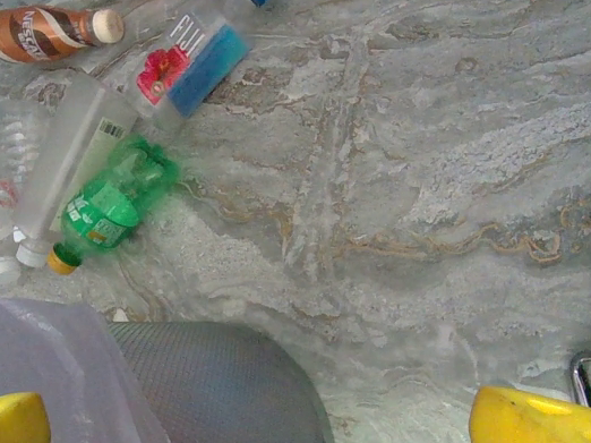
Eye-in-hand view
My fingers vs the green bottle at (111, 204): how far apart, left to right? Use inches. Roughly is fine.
Left: 5 inches.
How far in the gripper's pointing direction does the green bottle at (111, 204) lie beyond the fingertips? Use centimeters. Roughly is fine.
Approximately 31 centimeters.
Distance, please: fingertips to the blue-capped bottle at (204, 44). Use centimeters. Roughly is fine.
Approximately 35 centimeters.
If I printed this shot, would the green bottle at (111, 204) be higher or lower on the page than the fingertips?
Higher.
